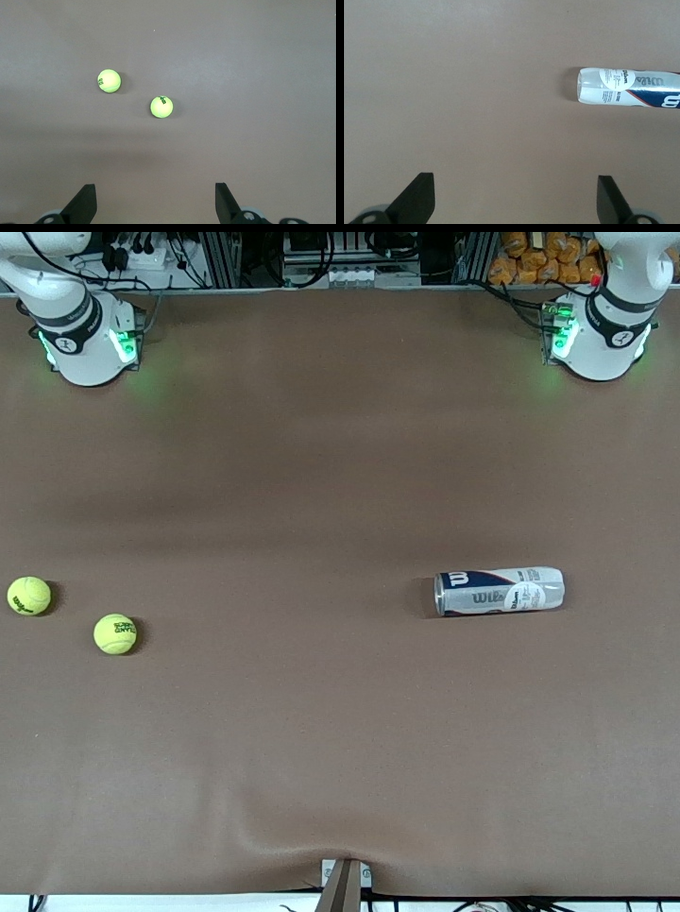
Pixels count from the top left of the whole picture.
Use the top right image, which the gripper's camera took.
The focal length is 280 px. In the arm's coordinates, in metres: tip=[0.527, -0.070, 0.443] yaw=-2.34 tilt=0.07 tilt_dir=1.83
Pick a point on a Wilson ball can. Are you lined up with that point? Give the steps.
Wilson ball can: at (635, 88)
Where the gripper would land: (536, 85)
Gap right in the image ≈ 0.193 m
Gap up in the image ≈ 0.000 m
Image right, in the arm's axes = (cos(yaw), sin(yaw)) = (cos(-2.34), sin(-2.34)) = (-0.696, -0.718)
Image up, in the arm's axes = (-sin(yaw), cos(yaw)) = (0.718, -0.696)
Move = gap right × image right + gap up × image up = 0.193 × (-0.696, -0.718) + 0.000 × (0.718, -0.696) = (-0.134, -0.139) m
New position = tip + move = (0.527, -0.070) + (-0.134, -0.139) = (0.393, -0.209) m
Distance to move = √((-0.134)² + (-0.139)²) = 0.193 m
Lined up (within 0.02 m)? 0.193 ≥ 0.02, so no
